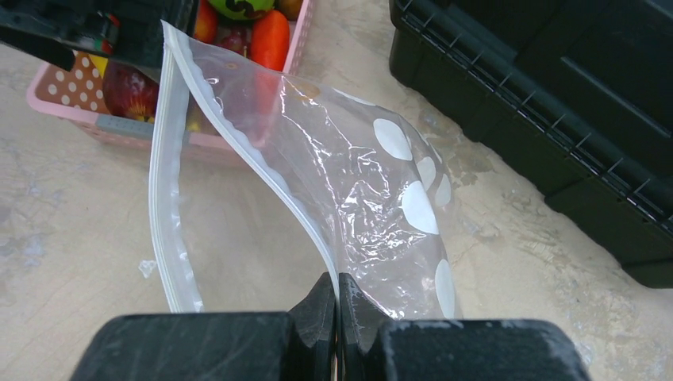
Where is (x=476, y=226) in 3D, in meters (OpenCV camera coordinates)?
(0.145, 0.034, 0.372)

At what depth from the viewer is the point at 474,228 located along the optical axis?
0.371 m

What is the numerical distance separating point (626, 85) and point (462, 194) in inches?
6.87

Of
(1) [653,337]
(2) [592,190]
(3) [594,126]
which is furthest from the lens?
(1) [653,337]

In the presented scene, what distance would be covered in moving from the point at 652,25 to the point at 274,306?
35.5 centimetres

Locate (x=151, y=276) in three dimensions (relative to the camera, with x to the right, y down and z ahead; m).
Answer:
(-0.185, 0.079, 0.330)

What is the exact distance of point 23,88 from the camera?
382 millimetres

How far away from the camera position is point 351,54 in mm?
433

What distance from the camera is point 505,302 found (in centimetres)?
34.8

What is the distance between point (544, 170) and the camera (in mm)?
354

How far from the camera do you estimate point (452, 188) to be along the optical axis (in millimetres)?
384

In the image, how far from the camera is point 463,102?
1.206 feet

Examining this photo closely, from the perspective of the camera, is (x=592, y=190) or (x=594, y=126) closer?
(x=594, y=126)

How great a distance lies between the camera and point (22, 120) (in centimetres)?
37.0

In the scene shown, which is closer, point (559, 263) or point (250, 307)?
point (250, 307)

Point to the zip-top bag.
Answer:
(373, 191)

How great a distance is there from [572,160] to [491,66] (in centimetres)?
10.6

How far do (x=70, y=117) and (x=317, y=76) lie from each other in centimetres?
25.2
